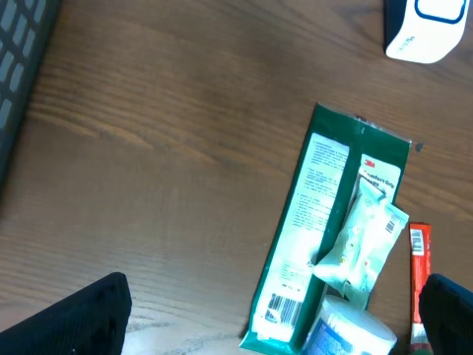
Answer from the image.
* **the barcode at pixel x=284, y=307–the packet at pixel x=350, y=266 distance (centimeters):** 8.7
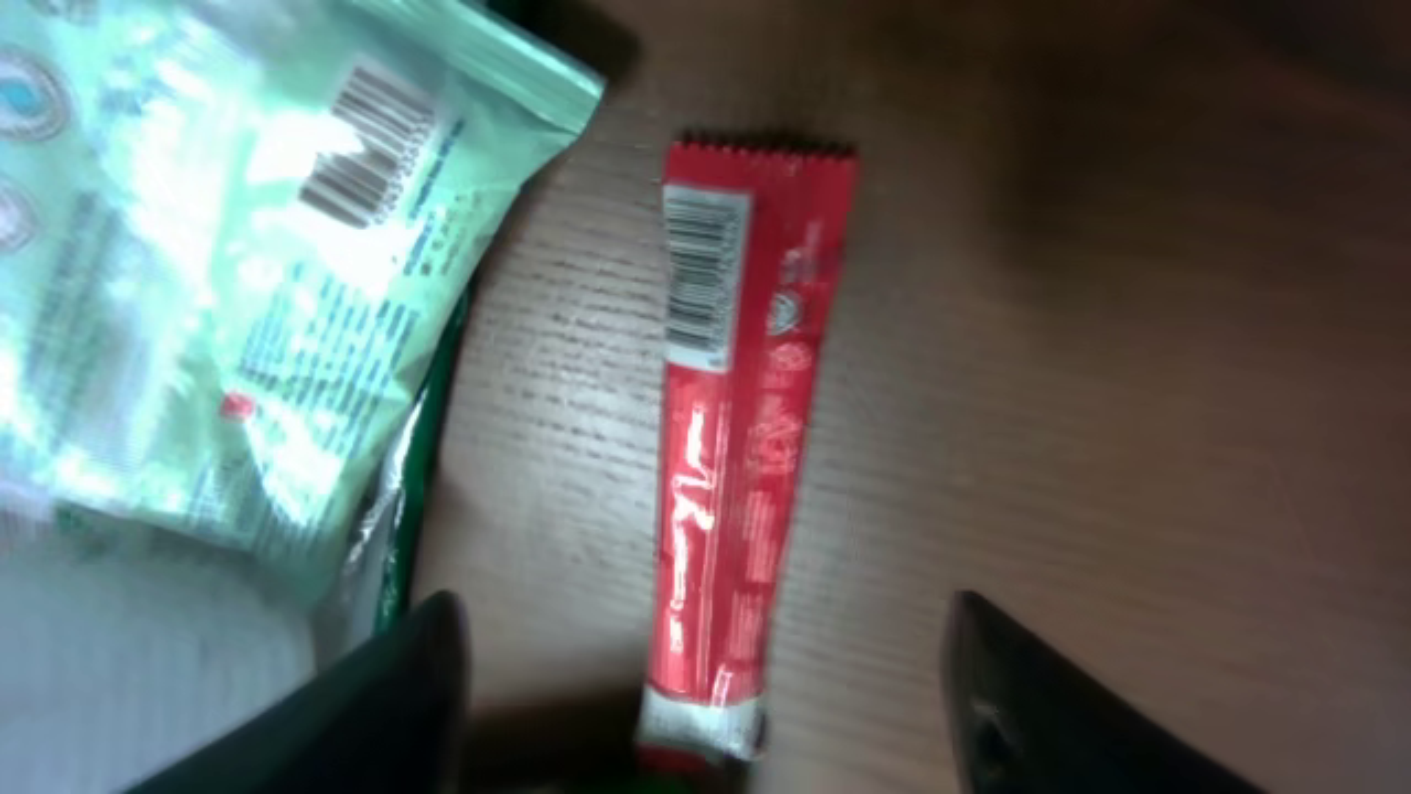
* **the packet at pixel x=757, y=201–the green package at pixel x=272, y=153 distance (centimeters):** 7.8
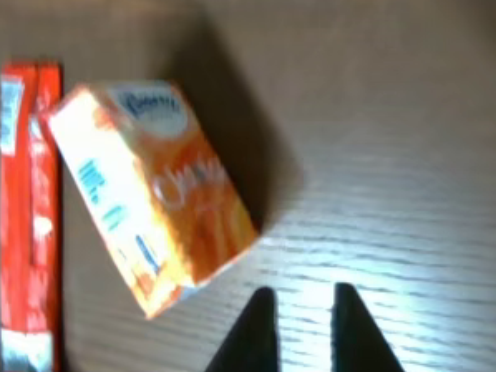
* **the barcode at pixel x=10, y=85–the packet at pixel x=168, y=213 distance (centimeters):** 13.0
